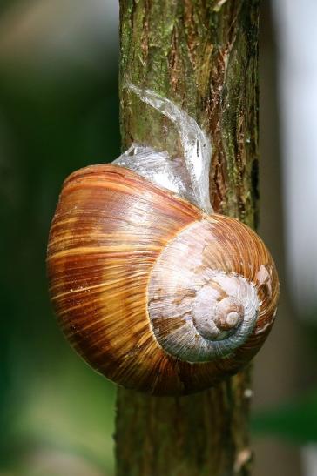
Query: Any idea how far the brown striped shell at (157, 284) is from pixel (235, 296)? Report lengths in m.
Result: 0.013 metres
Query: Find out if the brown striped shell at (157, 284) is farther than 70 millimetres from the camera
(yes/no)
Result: Yes
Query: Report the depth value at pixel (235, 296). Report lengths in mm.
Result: 167 millimetres
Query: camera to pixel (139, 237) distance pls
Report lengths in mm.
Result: 167 millimetres
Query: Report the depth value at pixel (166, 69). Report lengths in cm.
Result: 17.7 centimetres
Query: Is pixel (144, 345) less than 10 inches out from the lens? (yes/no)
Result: Yes
